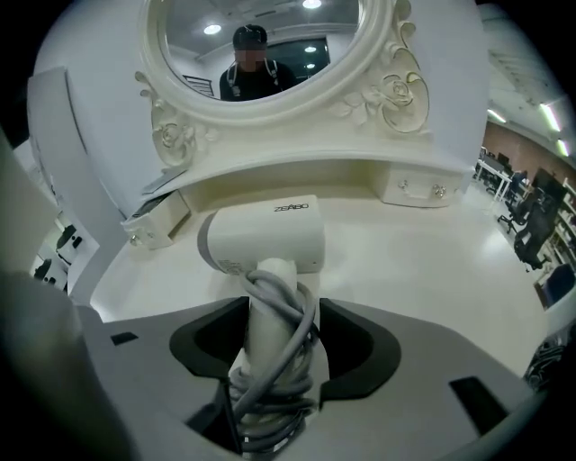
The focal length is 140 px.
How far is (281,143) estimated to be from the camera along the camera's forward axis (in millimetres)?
253

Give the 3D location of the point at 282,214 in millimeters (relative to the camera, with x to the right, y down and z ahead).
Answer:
(-4, -13, 109)

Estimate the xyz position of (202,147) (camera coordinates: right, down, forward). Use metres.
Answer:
(-0.210, -0.207, 0.271)

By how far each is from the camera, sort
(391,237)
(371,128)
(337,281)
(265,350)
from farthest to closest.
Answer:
(371,128), (391,237), (337,281), (265,350)

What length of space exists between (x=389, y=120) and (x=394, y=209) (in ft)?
0.60

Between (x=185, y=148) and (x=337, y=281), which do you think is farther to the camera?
(x=185, y=148)

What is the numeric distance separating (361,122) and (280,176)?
19.8cm

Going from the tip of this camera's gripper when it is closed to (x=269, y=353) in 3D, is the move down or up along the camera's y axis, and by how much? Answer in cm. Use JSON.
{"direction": "down", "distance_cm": 2.9}

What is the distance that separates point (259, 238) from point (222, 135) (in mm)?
288

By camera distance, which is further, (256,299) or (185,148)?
(185,148)

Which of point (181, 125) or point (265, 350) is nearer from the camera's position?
point (265, 350)

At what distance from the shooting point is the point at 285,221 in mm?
108

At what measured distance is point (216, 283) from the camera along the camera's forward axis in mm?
151

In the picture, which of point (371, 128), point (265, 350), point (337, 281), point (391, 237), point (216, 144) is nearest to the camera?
point (265, 350)

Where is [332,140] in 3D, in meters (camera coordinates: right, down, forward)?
(0.091, -0.180, 0.234)

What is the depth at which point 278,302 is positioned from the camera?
89mm

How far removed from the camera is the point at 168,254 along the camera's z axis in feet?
0.66

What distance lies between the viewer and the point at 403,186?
172 millimetres

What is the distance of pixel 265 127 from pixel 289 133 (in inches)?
1.95

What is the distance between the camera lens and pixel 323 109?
0.651ft

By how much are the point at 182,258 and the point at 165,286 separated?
5.3cm

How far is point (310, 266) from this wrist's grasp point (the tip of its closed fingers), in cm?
3.7

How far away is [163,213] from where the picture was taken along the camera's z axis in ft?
0.69

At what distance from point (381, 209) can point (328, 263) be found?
143 mm

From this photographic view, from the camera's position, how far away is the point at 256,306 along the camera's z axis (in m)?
0.09

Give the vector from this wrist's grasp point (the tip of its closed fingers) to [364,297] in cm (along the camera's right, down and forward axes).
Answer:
(8.4, 1.3, 0.8)

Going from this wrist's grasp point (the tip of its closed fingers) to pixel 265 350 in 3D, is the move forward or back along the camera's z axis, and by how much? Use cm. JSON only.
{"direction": "back", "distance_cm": 3.3}
